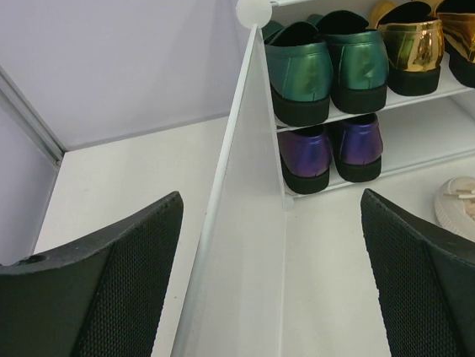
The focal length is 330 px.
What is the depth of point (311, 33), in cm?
45.3
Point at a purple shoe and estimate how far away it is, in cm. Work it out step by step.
Position in the image: (354, 137)
Opposite edges: (334, 155), (382, 144)
Size in the image = √((382 − 334)² + (155 − 144)²) = 49 px
Actual size ≈ 7.8 cm
Depth = focal length × actual size ÷ size in the image = 330 × 7.8 ÷ 49 = 52.5 cm
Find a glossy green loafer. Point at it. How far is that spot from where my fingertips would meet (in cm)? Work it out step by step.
Where the fingertips would meet: at (268, 197), depth ≈ 14.9 cm
Glossy green loafer: at (298, 61), depth ≈ 40.1 cm
Ahead = object depth − fingertip depth = 40.1 − 14.9 = 25.2 cm
Right of the fingertips ≈ 3.3 cm
Down from the fingertips ≈ -13.4 cm
Straight-line distance = √(ahead² + right² + down²) = √(25.2² + 3.3² + (-13.4)²) = 28.7 cm
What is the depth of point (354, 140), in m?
0.507
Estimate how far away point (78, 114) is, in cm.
68.2
